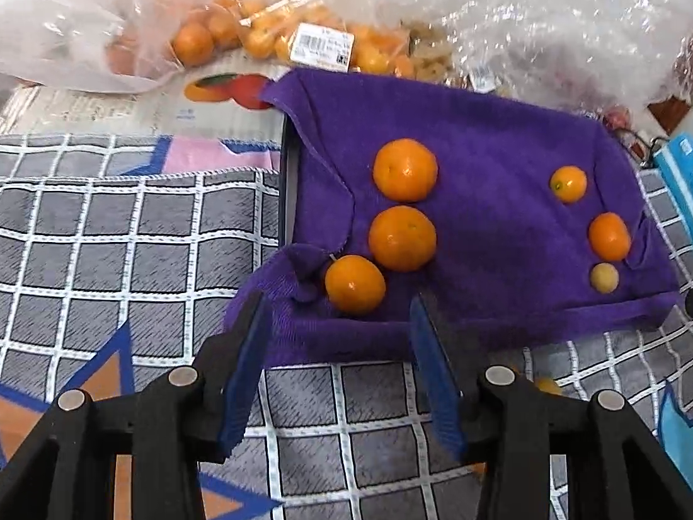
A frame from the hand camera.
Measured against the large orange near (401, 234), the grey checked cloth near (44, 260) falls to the left in the image.
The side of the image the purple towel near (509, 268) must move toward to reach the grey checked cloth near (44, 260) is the left.
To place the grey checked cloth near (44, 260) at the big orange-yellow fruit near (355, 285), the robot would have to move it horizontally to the right in the image.
